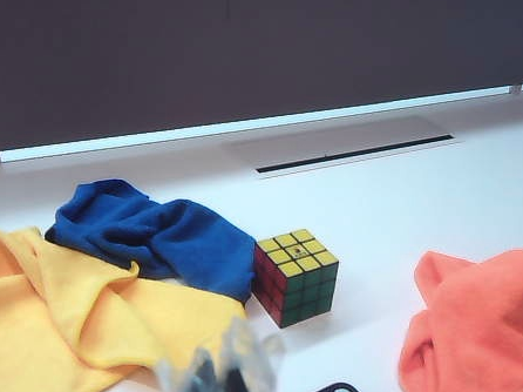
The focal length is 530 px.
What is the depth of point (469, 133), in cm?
92.3
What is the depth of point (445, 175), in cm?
77.3
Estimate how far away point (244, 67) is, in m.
0.784
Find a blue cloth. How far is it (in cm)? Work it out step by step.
Position in the image: (148, 230)
Endpoints: (143, 277), (166, 203)
Apparent span = √((166 - 143)² + (277 - 203)²) = 77 px
Physical span ≈ 7.7 cm
Distance = focal length · physical span / apparent span = 530 · 7.7 / 77 = 53.0 cm
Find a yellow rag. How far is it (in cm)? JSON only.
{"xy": [36, 315], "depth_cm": 45.7}
